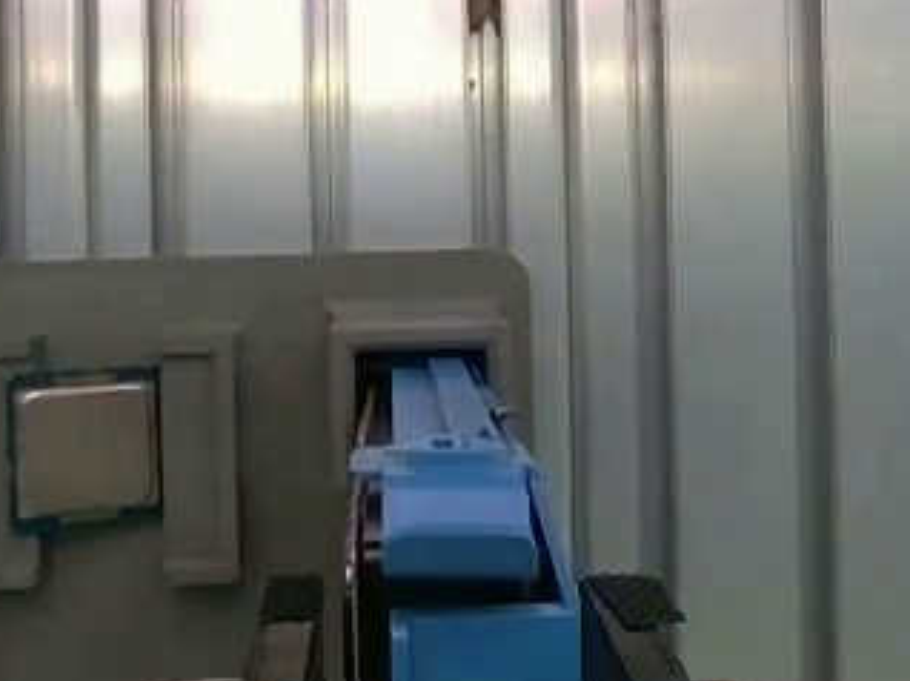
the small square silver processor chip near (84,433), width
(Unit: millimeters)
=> 32 millimeters
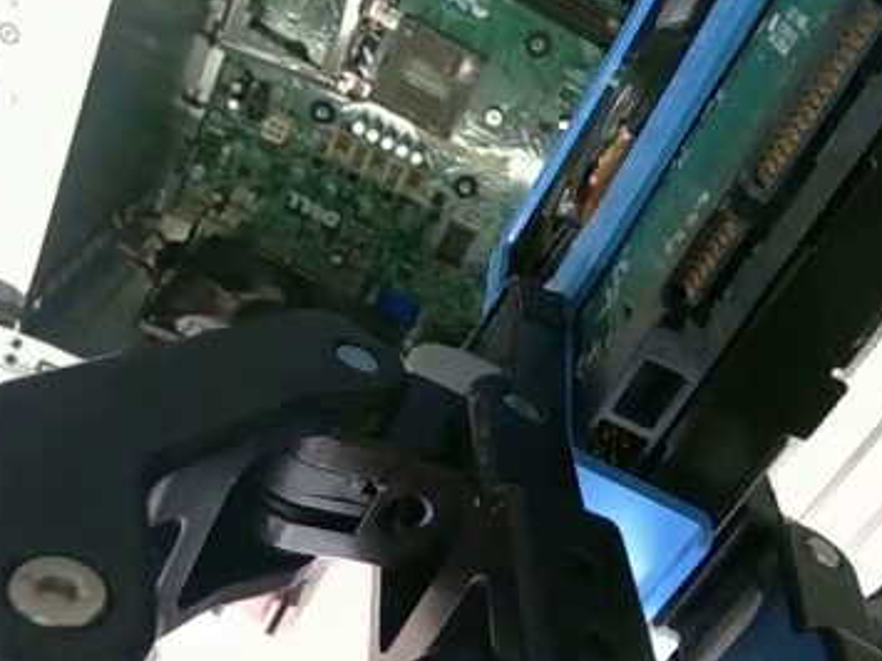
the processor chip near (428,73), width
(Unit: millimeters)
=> 42 millimeters
